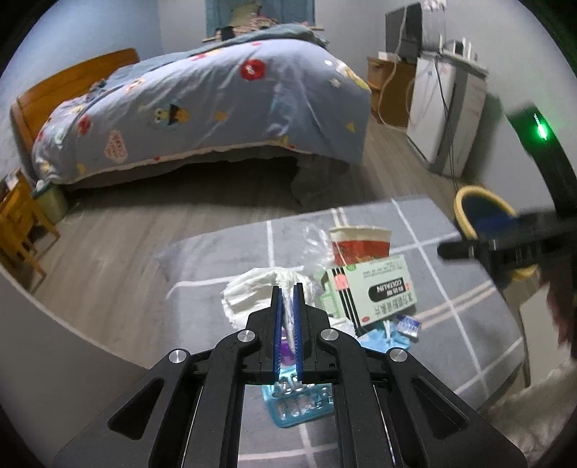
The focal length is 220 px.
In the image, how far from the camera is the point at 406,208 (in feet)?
1.300

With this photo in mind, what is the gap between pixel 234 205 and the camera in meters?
0.779

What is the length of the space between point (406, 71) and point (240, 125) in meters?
1.275

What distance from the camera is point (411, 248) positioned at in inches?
13.15

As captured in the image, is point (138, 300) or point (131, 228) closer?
point (138, 300)

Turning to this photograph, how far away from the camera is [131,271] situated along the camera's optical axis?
1.956ft

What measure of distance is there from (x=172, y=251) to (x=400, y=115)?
1.635m

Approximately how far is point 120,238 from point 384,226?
903mm

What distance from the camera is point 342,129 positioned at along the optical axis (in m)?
0.581

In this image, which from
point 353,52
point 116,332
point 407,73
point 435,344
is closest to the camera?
point 435,344

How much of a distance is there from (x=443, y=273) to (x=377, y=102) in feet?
4.919

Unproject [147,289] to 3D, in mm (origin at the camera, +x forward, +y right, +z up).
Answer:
(555, -422, -154)

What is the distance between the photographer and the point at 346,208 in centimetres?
40.0

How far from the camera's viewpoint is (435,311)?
10.09 inches

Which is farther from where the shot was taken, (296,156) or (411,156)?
(411,156)

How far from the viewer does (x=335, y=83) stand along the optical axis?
1.660 feet

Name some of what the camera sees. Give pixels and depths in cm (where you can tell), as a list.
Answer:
- bed [216,108]: 58.5 cm
- crumpled white tissue [252,292]
- grey checked table [451,324]: 23.8 cm
- blue blister pack [299,403]: 19.0 cm

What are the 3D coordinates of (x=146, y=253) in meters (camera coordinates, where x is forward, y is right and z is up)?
(0.646, -0.484, -0.053)
